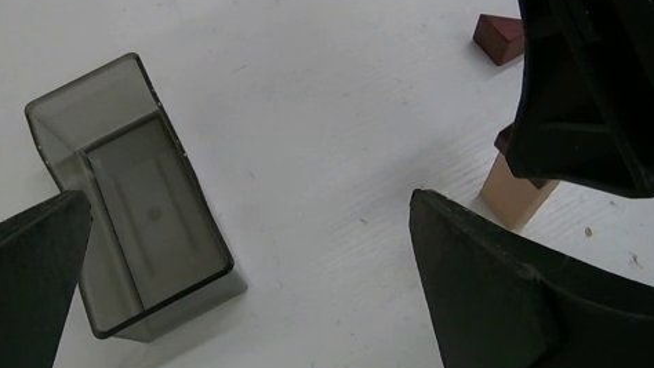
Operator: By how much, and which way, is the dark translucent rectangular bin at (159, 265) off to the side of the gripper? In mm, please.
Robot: left: 62 mm
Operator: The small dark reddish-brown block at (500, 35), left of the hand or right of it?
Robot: right
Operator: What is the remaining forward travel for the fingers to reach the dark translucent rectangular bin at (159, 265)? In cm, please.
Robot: 7.6 cm
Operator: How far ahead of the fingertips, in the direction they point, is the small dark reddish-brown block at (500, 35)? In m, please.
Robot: 0.195 m
